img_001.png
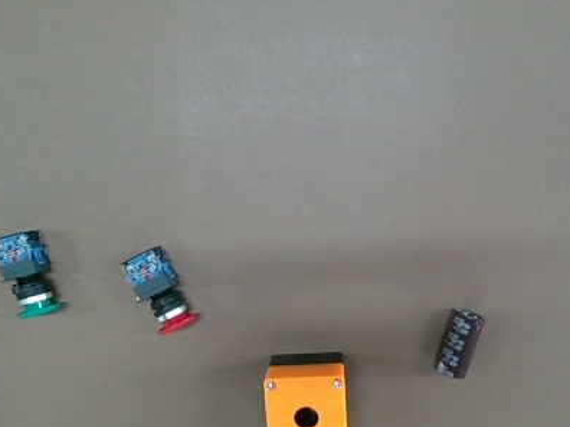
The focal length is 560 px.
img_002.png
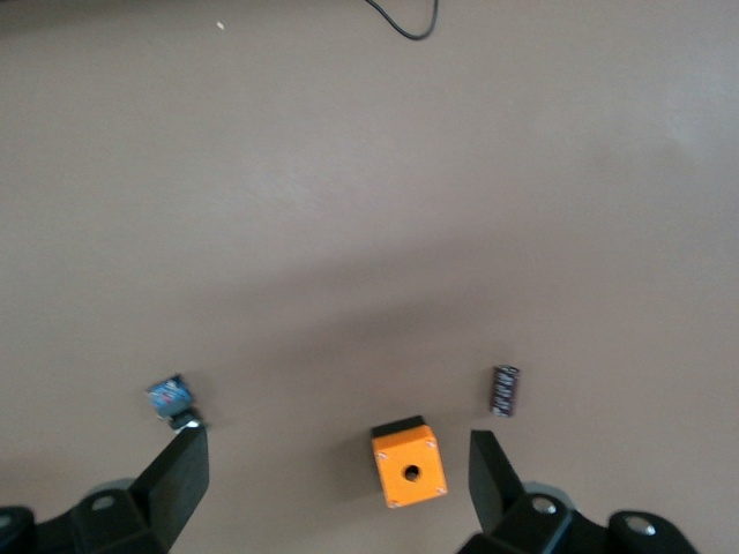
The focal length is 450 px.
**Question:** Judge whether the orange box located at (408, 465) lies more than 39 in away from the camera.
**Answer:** no

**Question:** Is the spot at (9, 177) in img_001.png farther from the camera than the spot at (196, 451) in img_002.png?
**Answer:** yes

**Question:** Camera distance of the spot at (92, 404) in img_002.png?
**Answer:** 21.3 in

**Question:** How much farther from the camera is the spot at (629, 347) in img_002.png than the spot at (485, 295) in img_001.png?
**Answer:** 3.6 in

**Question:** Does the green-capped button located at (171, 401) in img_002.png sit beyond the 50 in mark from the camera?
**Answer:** no

